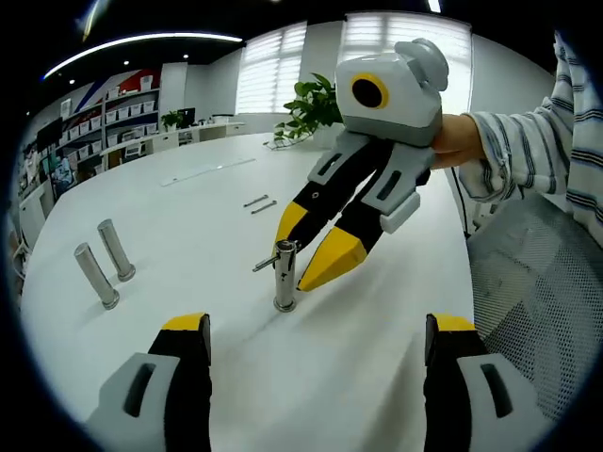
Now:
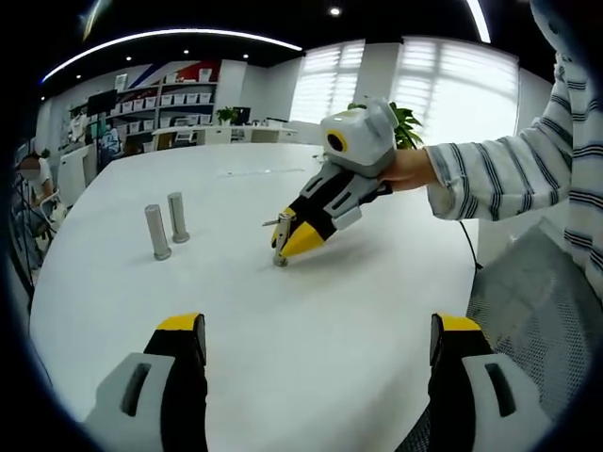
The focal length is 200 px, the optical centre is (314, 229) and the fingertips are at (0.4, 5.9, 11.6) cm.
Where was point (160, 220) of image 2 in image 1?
[93, 261]
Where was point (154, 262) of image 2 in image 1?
[103, 313]
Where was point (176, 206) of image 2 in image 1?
[109, 238]
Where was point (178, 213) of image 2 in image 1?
[114, 245]
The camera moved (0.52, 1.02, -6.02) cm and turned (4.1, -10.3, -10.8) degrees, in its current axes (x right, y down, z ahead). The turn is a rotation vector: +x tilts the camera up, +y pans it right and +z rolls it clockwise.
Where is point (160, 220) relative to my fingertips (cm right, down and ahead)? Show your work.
In image 1: (93, 261)
Lens distortion: too large to triangulate
Depth ≈ 17.5 cm
Right of the camera ≈ -17.4 cm
Down from the camera ≈ -1.0 cm
From the fingertips = (right, down, depth) - fingertips = (-17.4, -1.0, 17.5) - (0.4, 5.9, 11.6) = (-17.8, -6.9, 5.9) cm
Would the fingertips close on that exact spot? no
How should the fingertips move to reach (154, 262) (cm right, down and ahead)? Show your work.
In image 1: (103, 313)
Lens distortion: too large to triangulate
Depth ≈ 18.2 cm
Right of the camera ≈ -19.3 cm
Down from the camera ≈ 3.9 cm
From the fingertips = (right, down, depth) - fingertips = (-19.3, 3.9, 18.2) - (0.4, 5.9, 11.6) = (-19.7, -2.0, 6.6) cm
Would the fingertips close on that exact spot? no
